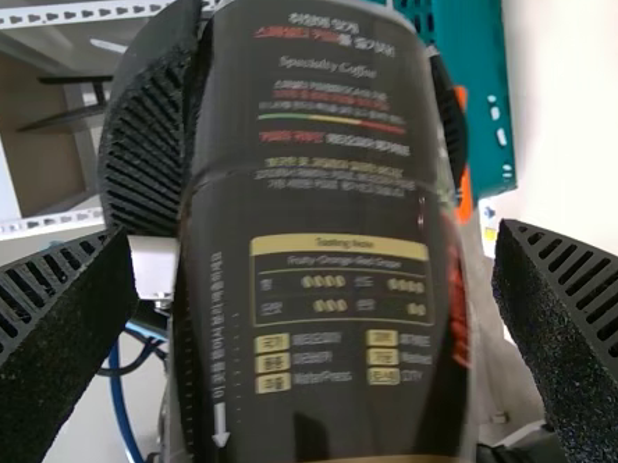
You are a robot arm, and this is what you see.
(1) The bottle located at (x=320, y=218) is less than 4 centimetres from camera, true?
Solution: no
(2) Between the spot at pixel (x=448, y=256) and the spot at pixel (x=29, y=185), which is nearer the lens?
Solution: the spot at pixel (x=448, y=256)
(3) please estimate depth for the spot at pixel (x=2, y=59)
(Unit: cm) Write numbers in words.
Solution: one hundred sixteen centimetres
(4) Determine whether the spot at pixel (x=341, y=71) is located at a distance greater than 7 centimetres from the camera.
Solution: yes
